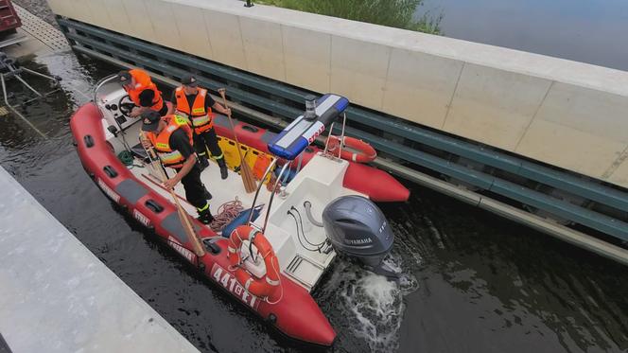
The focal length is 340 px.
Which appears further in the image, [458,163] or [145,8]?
[145,8]

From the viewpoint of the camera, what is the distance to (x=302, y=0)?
6.14 metres

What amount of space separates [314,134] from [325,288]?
1661 millimetres

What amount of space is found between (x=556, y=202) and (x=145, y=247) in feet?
15.3

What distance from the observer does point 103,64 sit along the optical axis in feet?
25.2

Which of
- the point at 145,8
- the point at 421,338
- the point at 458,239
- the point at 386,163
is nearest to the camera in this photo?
the point at 421,338

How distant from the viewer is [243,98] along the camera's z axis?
5.54 meters

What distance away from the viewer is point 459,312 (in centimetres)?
331

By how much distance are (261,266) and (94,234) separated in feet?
8.55

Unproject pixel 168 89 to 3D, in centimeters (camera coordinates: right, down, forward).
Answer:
(-291, -174, 673)

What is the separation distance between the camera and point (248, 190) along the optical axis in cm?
408

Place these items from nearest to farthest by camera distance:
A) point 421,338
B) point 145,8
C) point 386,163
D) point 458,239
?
point 421,338, point 458,239, point 386,163, point 145,8

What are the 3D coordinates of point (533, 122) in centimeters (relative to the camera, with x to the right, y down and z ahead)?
(217, -53, 332)

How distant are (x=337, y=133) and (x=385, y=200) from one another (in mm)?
1355

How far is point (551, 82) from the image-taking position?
305cm

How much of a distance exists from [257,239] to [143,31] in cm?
543

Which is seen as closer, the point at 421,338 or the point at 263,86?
the point at 421,338

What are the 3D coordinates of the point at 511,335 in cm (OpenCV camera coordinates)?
(185, 149, 316)

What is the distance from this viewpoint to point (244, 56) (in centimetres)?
504

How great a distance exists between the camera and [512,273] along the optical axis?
142 inches

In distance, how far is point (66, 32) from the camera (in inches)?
312

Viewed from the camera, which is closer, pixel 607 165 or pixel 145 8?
pixel 607 165

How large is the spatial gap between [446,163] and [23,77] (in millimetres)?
8487
